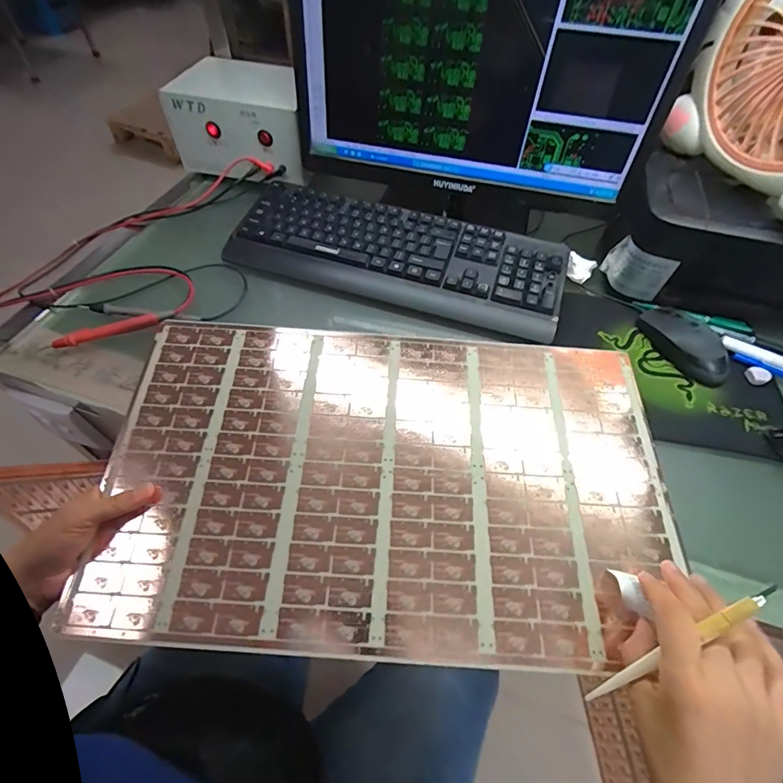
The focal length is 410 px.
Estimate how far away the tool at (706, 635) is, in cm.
27.6
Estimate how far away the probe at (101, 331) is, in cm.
45.6
